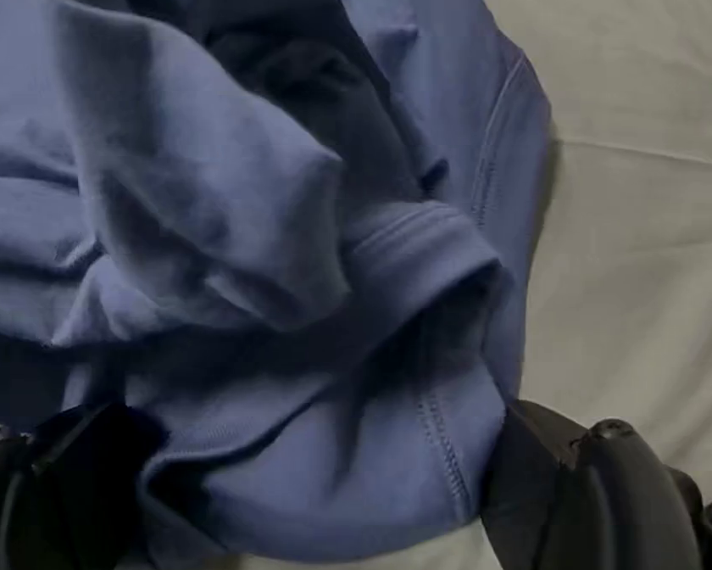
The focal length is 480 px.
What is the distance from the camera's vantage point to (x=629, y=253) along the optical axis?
0.13m

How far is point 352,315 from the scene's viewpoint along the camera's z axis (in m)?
0.11

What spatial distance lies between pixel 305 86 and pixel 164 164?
63mm

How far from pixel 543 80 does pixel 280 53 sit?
0.306ft

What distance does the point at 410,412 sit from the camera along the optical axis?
4.25 inches

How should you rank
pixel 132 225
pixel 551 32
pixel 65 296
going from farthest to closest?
1. pixel 551 32
2. pixel 65 296
3. pixel 132 225

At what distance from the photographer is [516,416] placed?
0.10 meters

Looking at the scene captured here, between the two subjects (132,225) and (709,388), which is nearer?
(132,225)

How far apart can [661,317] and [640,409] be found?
0.03 meters

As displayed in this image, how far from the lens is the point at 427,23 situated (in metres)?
0.14

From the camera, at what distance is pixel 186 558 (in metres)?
0.10

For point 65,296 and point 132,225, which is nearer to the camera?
point 132,225

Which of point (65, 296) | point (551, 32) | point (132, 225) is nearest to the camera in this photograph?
point (132, 225)

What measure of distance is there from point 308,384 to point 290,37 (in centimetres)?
9.7

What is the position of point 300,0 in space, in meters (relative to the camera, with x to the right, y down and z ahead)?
(-0.015, -0.081, 0.121)

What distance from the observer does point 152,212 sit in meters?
0.08

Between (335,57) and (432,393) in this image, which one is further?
(335,57)

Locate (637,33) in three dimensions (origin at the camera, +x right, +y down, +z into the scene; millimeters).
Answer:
(134, -108, 177)

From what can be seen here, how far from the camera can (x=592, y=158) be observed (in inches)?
5.66

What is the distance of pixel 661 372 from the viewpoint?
123 mm

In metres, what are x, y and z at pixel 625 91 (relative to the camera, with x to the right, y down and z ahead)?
(0.108, -0.070, 0.160)

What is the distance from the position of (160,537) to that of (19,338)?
0.190ft

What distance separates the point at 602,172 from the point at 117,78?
0.468 ft
